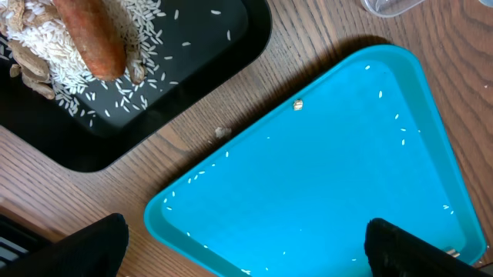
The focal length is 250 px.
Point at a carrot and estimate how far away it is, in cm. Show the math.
Position in the image: (86, 19)
Edge pixels: (75, 44), (112, 25)
Size in the image = √((112 − 75)² + (44 − 25)²) = 42 px
True size ≈ 2.5 cm
Depth = focal length × true size ÷ size in the image = 250 × 2.5 ÷ 42 = 14.9 cm
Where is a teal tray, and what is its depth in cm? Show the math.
Position in the image: (337, 164)
Edge pixels: (170, 247), (449, 144)
Size in the image = √((449 − 170)² + (247 − 144)²) = 297 px
True size ≈ 31.5 cm
Depth = focal length × true size ÷ size in the image = 250 × 31.5 ÷ 297 = 26.5 cm
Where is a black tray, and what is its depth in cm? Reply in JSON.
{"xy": [82, 147], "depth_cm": 20.5}
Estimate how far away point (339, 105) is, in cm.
22.9
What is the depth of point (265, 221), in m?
0.296
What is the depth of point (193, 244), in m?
0.299
